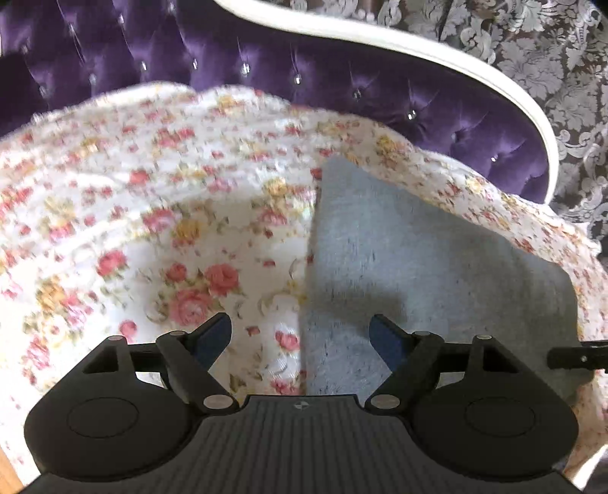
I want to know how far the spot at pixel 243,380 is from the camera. 14.9 centimeters
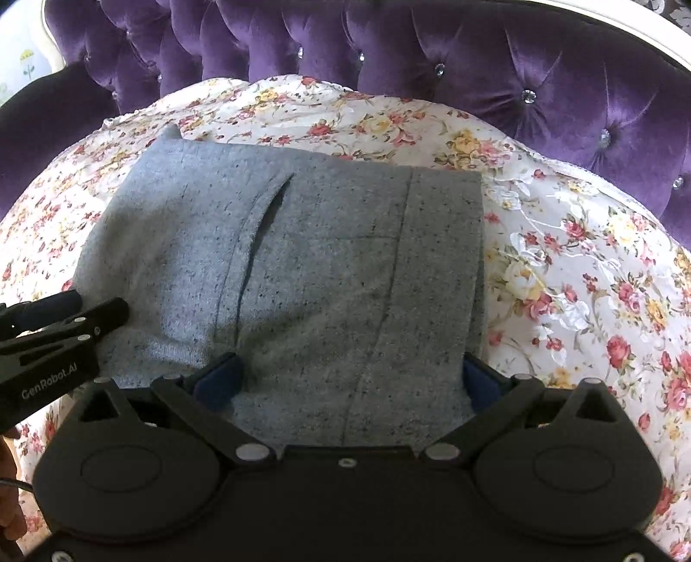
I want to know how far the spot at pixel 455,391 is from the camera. 10.9 centimeters
